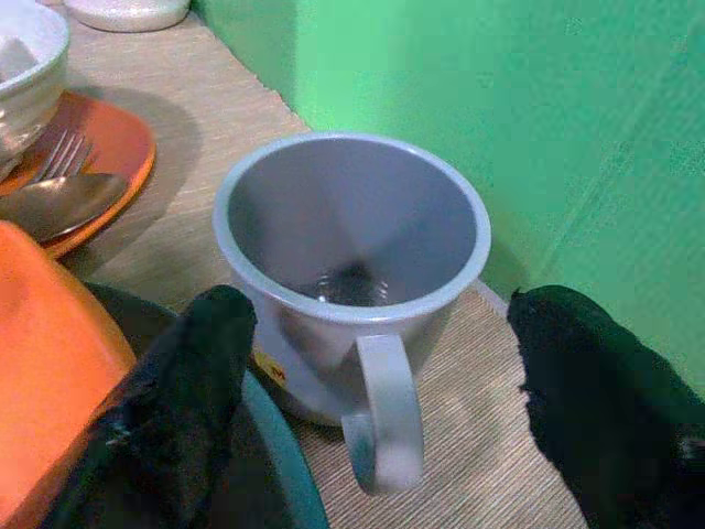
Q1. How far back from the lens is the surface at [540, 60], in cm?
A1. 18 cm

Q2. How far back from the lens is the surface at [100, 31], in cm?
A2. 40 cm

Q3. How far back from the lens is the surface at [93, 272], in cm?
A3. 21 cm

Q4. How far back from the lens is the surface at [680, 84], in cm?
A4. 14 cm

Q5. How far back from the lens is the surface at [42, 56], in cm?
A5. 24 cm

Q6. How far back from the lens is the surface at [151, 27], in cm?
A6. 41 cm

